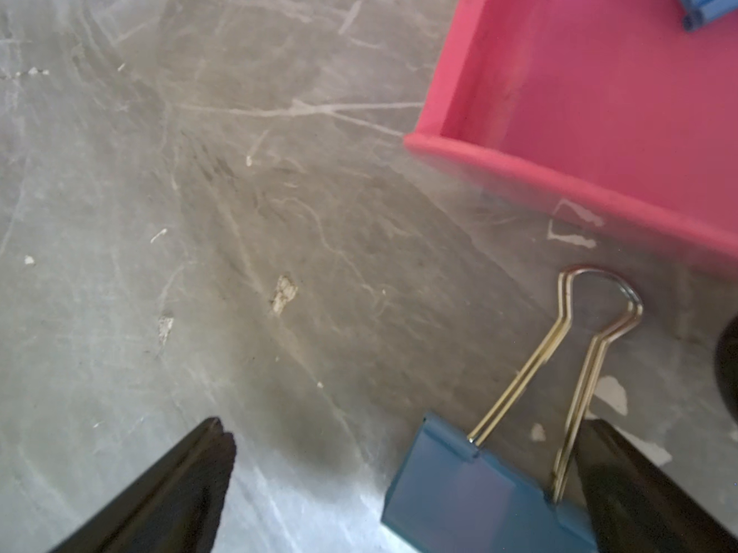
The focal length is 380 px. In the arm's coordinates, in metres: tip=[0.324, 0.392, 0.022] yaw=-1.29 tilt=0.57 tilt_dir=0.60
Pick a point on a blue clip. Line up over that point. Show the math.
Blue clip: at (476, 491)
Going straight down, the gripper lands at: (409, 414)
Offset right in the image ≈ 0.019 m
Offset up in the image ≈ -0.017 m
Image right, in the arm's axes = (cos(yaw), sin(yaw)) = (cos(-1.29), sin(-1.29)) = (0.277, -0.961)
Image up, in the arm's axes = (-sin(yaw), cos(yaw)) = (0.961, 0.277)
Move = offset right × image right + offset up × image up = 0.019 × (0.277, -0.961) + (-0.017) × (0.961, 0.277) = (-0.011, -0.023) m
Goal = tip + move = (0.324, 0.392) + (-0.011, -0.023) = (0.313, 0.369) m
Length of the move = √((-0.011)² + (-0.023)²) = 0.025 m
Lined up before moving (within 0.02 m)? 0.025 ≥ 0.02, so no
